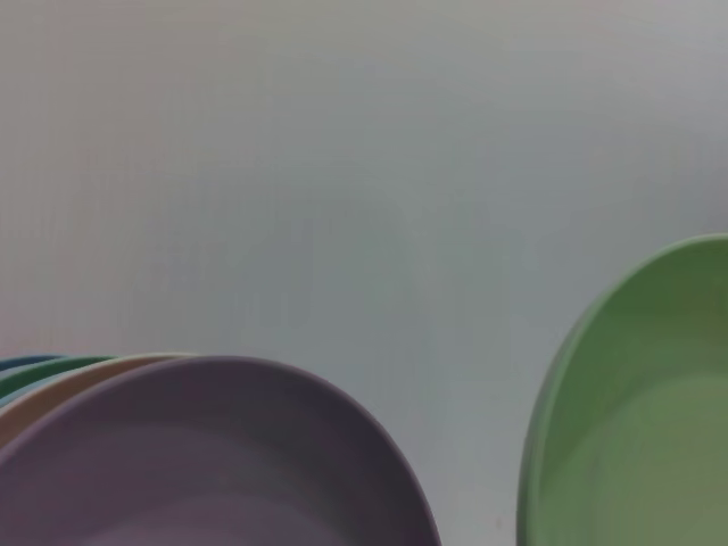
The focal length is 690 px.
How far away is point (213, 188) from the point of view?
44.9 centimetres

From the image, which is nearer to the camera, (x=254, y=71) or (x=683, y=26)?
(x=254, y=71)

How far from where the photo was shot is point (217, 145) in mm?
452

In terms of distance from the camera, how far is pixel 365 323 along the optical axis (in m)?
0.472

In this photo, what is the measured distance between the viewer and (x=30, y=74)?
41.2 centimetres

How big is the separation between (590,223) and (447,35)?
0.588 feet

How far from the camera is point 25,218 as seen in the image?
0.410 m

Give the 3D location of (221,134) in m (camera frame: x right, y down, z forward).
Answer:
(-0.088, -0.092, 0.454)

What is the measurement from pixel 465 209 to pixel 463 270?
4.5cm

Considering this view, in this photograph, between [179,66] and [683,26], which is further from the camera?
[683,26]

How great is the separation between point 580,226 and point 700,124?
0.495ft

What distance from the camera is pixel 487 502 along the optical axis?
1.593 feet

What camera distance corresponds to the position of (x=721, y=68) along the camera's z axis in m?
0.596

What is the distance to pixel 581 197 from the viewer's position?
0.537 metres

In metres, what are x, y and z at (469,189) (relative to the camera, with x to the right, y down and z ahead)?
(0.083, -0.064, 0.508)

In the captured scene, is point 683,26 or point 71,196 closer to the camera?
point 71,196

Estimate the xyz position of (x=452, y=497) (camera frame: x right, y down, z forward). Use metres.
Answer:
(0.065, 0.152, 0.477)

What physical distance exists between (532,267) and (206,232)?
0.787ft

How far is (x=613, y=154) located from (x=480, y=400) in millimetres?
225

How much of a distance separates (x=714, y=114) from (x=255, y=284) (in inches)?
16.41

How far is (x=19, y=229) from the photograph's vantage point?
1.339ft
